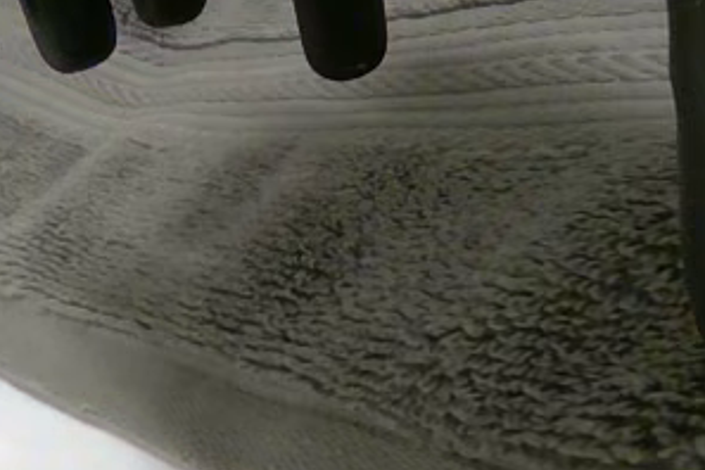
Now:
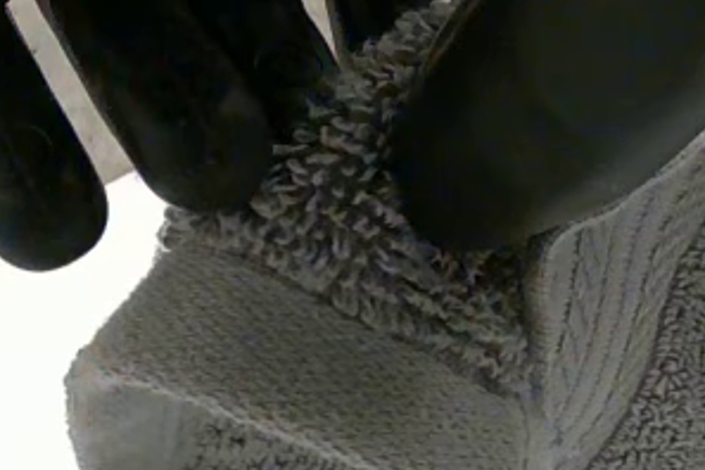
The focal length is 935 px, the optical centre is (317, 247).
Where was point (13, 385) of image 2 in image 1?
out of view
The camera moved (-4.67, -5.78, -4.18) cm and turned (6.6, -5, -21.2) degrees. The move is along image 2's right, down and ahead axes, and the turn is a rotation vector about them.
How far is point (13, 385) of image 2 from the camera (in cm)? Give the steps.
Same point in image 1: out of view, so can't triangulate
Depth ≈ 43.0 cm
